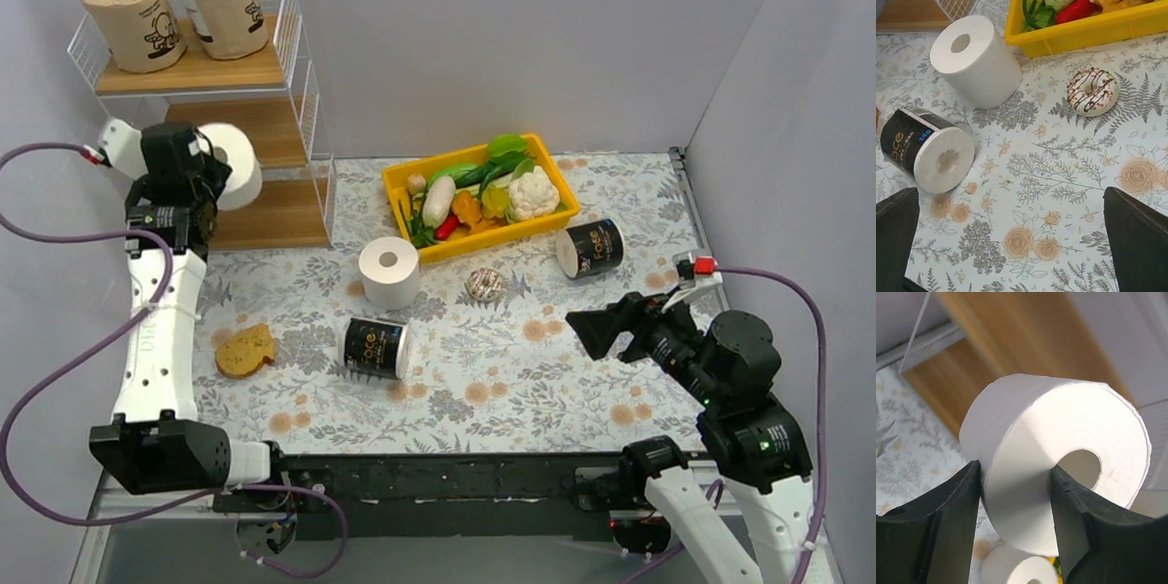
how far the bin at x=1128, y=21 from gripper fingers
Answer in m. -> 0.405m
